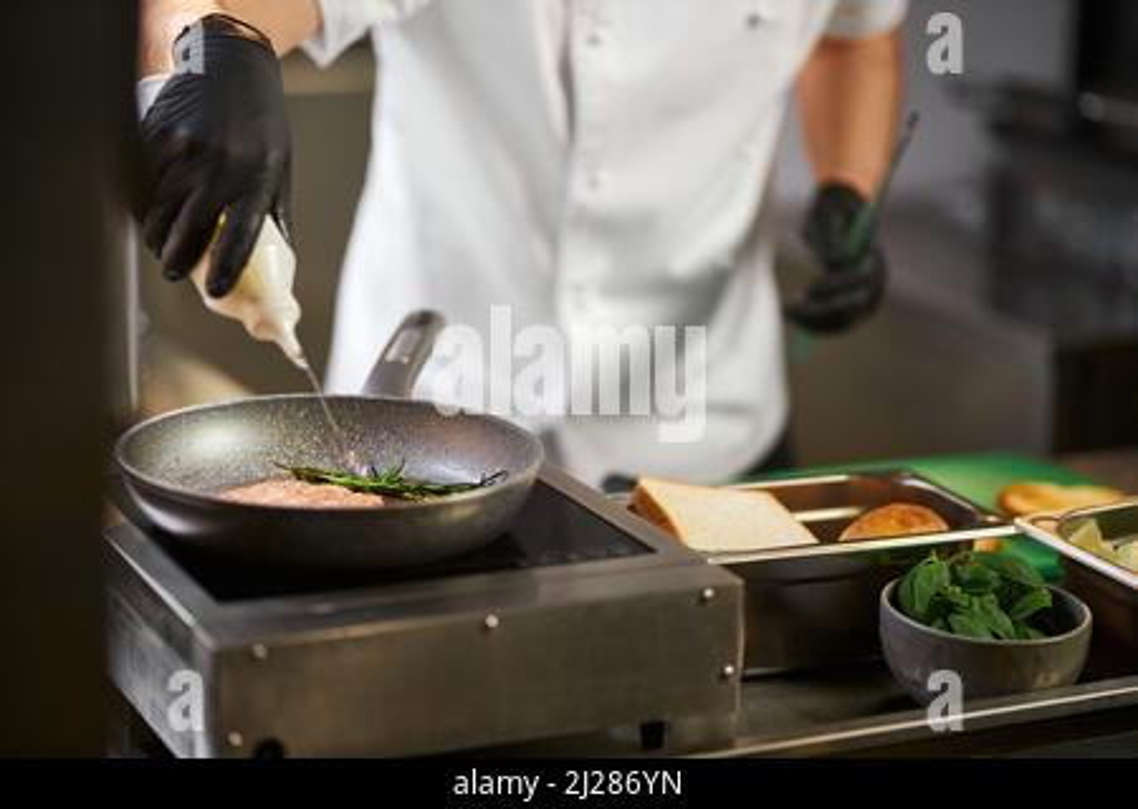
What is the depth value of the black latex glove @ (216, 150)? Roughly is fine.
Answer:
6 ft
From the camera, how far is the surface at (94, 365)? Roughly is fine.
Answer:
5 ft
Give the depth of the metal tray @ (840, 572) relative to the camera. Roughly is fine.
Answer:
6 ft
What is the distance between the camera and the frying pan? Roughly is fine.
Answer:
6 ft
For this image, is the toasted bread slice @ (719, 517) less than 4.5 ft away from the camera? (yes/no)
Answer:
no
